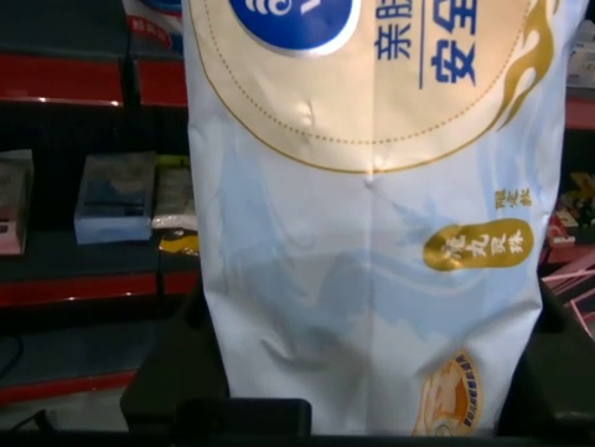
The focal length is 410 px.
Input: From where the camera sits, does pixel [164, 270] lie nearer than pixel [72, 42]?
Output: no
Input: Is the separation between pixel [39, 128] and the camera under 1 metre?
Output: yes
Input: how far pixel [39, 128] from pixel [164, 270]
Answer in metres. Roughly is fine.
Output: 0.35
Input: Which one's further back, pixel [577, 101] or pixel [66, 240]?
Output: pixel [66, 240]
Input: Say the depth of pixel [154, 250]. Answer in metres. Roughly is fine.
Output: 0.73
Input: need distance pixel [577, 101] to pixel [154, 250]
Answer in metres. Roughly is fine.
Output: 0.69
